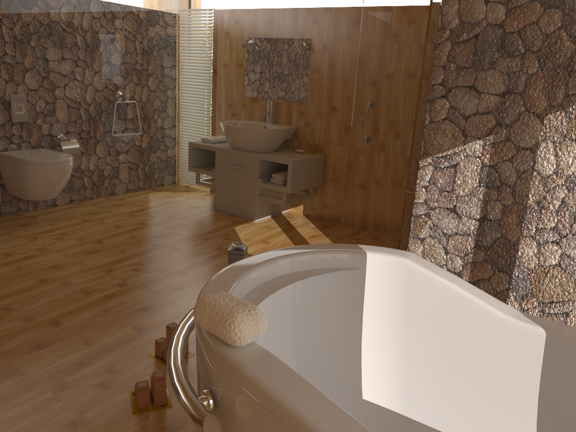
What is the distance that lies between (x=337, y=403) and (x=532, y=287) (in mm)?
1250

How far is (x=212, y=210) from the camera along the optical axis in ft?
14.6

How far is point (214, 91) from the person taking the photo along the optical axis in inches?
191

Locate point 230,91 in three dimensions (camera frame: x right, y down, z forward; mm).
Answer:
(-542, -1184, 4738)

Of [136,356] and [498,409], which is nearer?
[498,409]

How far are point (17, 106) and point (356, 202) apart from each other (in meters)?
2.67

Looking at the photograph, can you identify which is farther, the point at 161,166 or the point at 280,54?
the point at 161,166

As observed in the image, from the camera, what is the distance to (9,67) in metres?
3.71

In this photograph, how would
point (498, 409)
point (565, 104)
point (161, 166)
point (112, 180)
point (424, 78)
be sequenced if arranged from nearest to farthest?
1. point (498, 409)
2. point (565, 104)
3. point (424, 78)
4. point (112, 180)
5. point (161, 166)

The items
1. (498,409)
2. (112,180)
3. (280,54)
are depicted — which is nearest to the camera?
(498,409)

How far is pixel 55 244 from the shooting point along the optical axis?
134 inches

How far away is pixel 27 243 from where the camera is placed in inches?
133

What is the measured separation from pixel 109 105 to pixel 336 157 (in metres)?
2.08

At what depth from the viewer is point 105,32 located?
430 cm

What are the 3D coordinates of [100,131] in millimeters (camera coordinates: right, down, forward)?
(-1677, -757, 4459)

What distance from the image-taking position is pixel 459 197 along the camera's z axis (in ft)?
8.05

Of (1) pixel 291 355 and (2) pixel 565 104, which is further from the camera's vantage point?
(2) pixel 565 104

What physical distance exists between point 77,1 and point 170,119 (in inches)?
54.8

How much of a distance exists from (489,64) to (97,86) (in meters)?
3.34

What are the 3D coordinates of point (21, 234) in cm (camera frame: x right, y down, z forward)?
(-190, 13, 356)

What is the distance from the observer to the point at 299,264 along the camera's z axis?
1539 millimetres

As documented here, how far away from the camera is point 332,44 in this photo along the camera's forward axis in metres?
4.05

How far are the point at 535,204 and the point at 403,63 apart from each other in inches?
54.0
